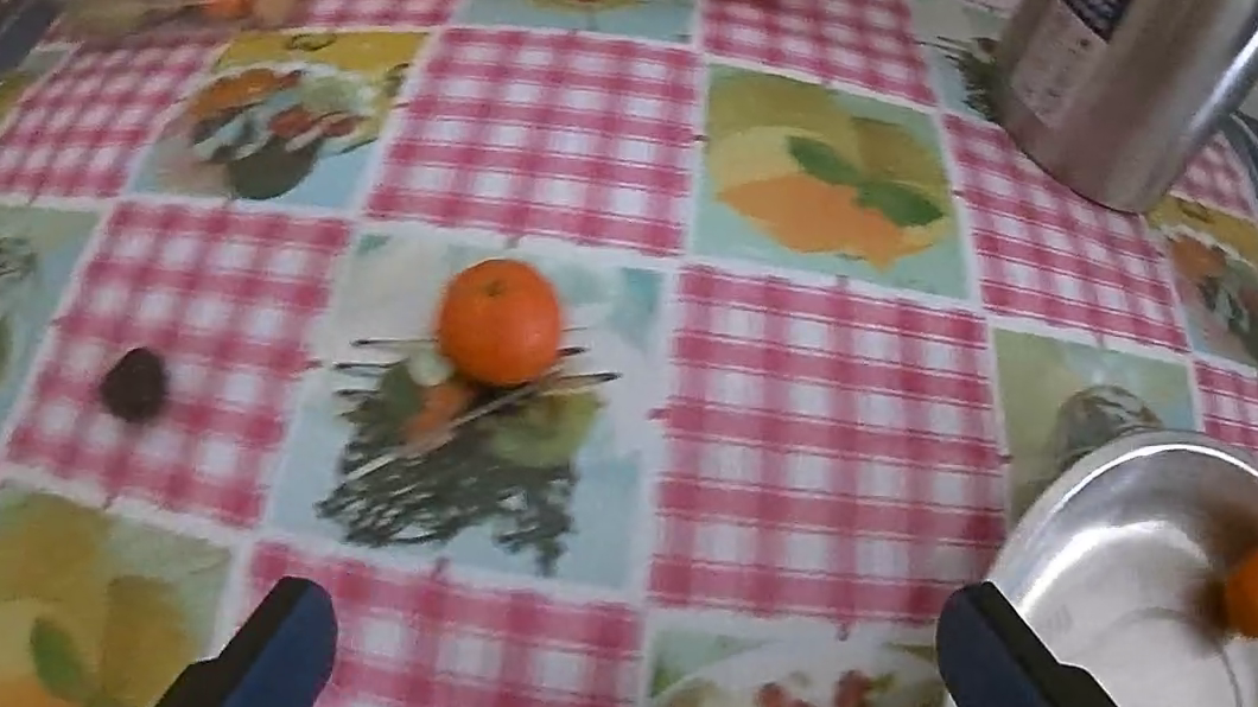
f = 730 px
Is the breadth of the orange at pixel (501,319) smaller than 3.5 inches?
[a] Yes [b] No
[a] Yes
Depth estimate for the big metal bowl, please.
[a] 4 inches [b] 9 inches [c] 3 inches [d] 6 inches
[b] 9 inches
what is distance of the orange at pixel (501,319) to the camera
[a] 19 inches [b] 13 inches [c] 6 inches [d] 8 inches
[d] 8 inches
